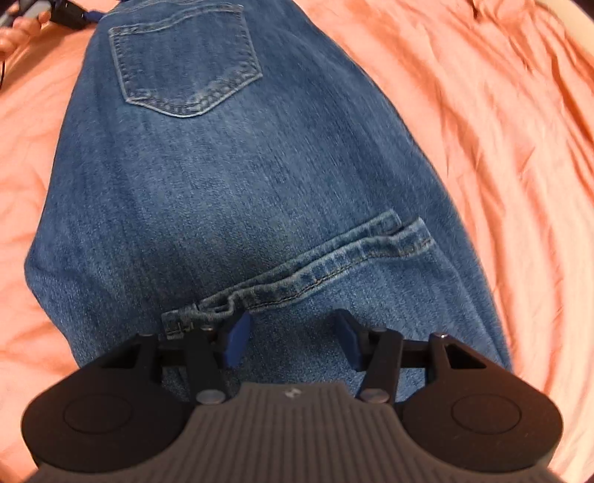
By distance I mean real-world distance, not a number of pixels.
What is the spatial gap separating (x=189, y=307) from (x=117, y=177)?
3.78 inches

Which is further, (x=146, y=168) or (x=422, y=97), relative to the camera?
(x=422, y=97)

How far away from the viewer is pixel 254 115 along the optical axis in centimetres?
17.2

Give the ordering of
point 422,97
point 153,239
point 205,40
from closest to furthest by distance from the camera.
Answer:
1. point 153,239
2. point 205,40
3. point 422,97

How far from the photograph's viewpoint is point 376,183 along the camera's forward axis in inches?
6.81

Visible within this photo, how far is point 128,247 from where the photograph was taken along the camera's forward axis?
0.136 metres

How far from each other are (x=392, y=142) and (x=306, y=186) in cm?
7.8

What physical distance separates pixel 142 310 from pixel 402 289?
0.150 metres

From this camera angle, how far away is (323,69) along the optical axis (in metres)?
0.193

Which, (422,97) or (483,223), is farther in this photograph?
(422,97)

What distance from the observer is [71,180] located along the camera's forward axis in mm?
139

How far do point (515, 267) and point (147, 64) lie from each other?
352mm

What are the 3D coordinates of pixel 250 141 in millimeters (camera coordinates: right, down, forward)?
(-29, -69, 166)

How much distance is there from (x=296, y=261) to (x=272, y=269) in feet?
0.045

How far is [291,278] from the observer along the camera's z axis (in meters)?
0.148

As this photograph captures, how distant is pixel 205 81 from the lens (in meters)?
0.173

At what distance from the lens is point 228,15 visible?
0.635ft

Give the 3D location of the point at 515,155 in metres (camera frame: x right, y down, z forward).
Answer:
(0.240, -0.103, 0.218)

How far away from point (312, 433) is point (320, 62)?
24.4 cm

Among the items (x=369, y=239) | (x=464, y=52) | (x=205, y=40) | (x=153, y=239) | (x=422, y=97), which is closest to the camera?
(x=153, y=239)

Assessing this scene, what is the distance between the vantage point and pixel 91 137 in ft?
0.489

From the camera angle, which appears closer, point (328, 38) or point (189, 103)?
point (189, 103)

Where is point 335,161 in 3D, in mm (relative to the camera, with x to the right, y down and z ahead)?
(26, -57, 172)
